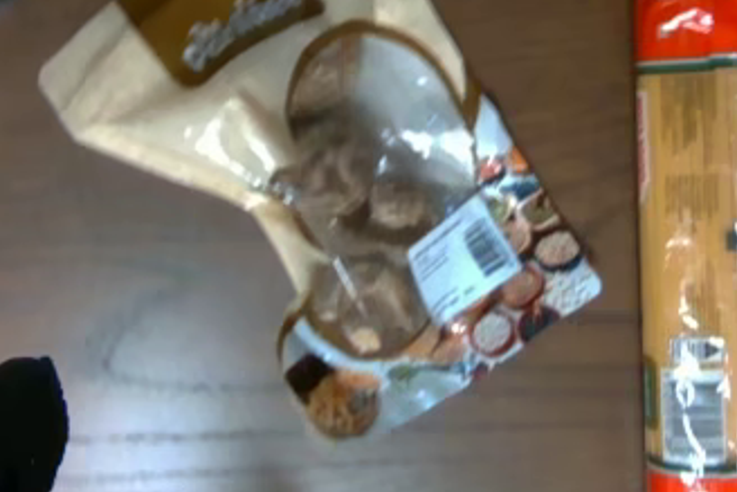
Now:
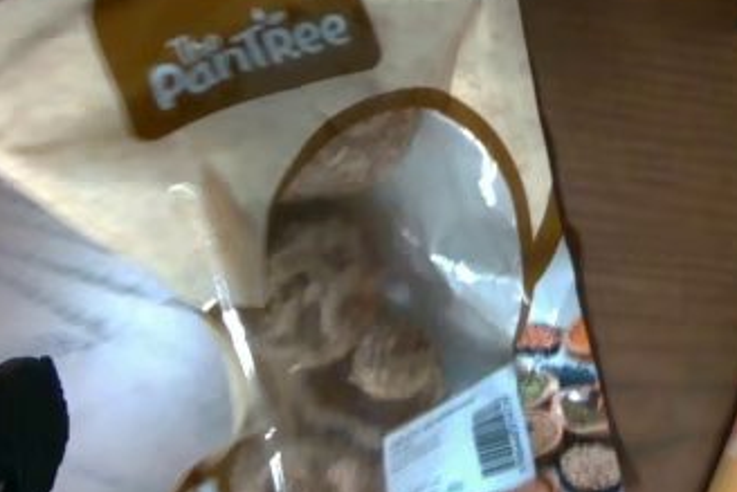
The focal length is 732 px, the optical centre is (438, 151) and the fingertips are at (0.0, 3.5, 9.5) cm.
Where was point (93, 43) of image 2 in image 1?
[141, 43]
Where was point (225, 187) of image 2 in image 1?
[255, 99]
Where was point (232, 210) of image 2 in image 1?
[264, 112]
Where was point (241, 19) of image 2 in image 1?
[230, 6]
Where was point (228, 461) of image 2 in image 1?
[308, 299]
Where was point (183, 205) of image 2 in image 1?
[233, 115]
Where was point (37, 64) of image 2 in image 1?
[107, 69]
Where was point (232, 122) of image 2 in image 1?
[246, 60]
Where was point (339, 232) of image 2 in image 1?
[334, 125]
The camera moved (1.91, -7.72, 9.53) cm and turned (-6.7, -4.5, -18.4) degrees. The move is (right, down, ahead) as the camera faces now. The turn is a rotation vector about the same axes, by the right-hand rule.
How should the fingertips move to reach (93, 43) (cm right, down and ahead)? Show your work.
In image 1: (141, 43)
Lens distortion: small
With the camera's turn undone = (141, 43) rotated by (6.7, 4.5, 18.4) degrees = (260, -122)
Parallax in x = 260 - 93 = 167 px
Pixels from centre = 260 - 438 = -178 px
Depth = (focal length * move right - pixels from centre * move ahead) / parallax = (732 * 1.91 - (-178) * 9.53) / 167 = (1398.12 - (-1696.34)) / 167 = 3094.46 / 167 = 18.5 cm
Right of the camera = (x - centre x) * depth / focal length = (93 - 438) * 18.5 / 732 = -8.7 cm
Down from the camera = (y - centre y) * depth / focal length = (43 - 151) * 18.5 / 732 = -2.7 cm
From the fingertips = (right, down, depth) - fingertips = (-8.7, -2.7, 18.5) - (0.0, 3.5, 9.5) = (-8.7, -6.2, 9.0) cm
Is that point where the fingertips would close? no
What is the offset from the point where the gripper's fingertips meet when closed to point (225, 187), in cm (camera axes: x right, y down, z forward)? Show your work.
In image 1: (255, 99)
Lens distortion: small
With the camera's turn undone = (255, 99) rotated by (6.7, 4.5, 18.4) degrees = (351, -32)
Parallax in y = -32 - 187 = -219 px
Pixels from centre = -32 - 151 = -183 px
Depth = (focal length * move down - pixels from centre * move ahead) / parallax = (732 * (-7.72) - (-183) * 9.53) / (-219) = (-5651.04 - (-1743.99)) / (-219) = -3907.05 / (-219) = 17.8 cm
Right of the camera = (x - centre x) * depth / focal length = (225 - 438) * 17.8 / 732 = -5.2 cm
Down from the camera = (y - centre y) * depth / focal length = (187 - 151) * 17.8 / 732 = 0.9 cm
From the fingertips = (right, down, depth) - fingertips = (-5.2, 0.9, 17.8) - (0.0, 3.5, 9.5) = (-5.2, -2.6, 8.3) cm
Is that point where the fingertips would close? no
